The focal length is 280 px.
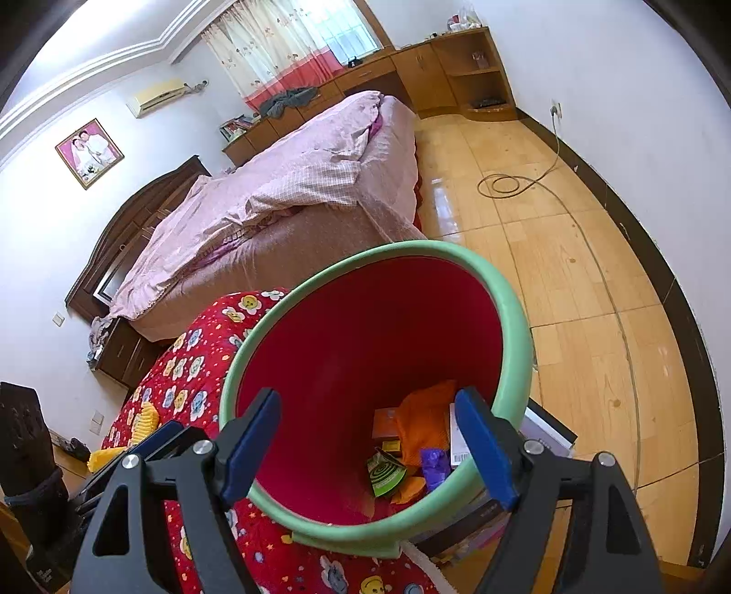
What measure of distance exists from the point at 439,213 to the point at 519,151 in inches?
29.52

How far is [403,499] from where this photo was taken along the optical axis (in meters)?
0.304

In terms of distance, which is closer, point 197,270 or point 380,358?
point 380,358

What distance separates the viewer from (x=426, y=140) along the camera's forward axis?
1.836 m

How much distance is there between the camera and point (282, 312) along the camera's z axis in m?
0.276

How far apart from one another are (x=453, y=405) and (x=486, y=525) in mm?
178

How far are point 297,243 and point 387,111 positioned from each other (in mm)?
1095

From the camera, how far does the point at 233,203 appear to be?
3.630 feet

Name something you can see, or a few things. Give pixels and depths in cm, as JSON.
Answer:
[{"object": "bin", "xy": [366, 357], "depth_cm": 33.1}]

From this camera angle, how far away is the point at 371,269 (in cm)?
26.6

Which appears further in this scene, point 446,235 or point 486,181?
point 486,181

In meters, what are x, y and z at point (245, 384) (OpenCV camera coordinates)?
(-0.113, 0.062, 0.239)

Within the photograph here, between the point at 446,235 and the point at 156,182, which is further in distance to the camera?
the point at 156,182

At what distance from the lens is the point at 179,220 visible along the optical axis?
5.895ft

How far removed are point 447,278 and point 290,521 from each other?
8.24 inches

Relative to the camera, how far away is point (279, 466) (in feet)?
0.696

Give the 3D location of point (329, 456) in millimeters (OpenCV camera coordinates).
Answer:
(-43, 159, 292)

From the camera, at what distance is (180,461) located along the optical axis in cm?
6.4
